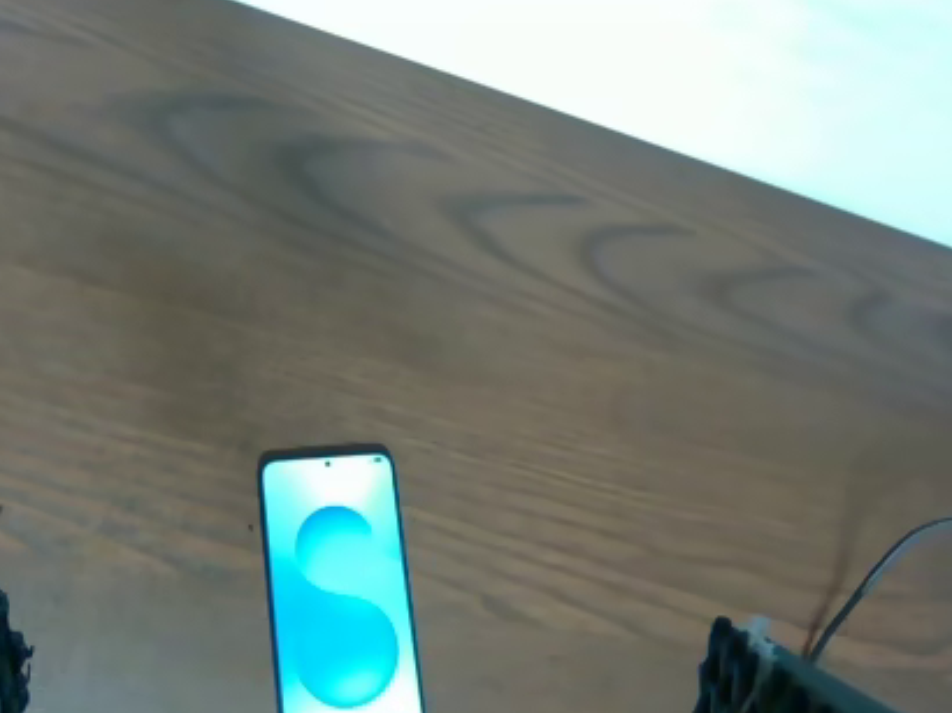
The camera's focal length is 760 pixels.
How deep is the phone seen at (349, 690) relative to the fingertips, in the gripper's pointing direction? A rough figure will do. 21 centimetres.
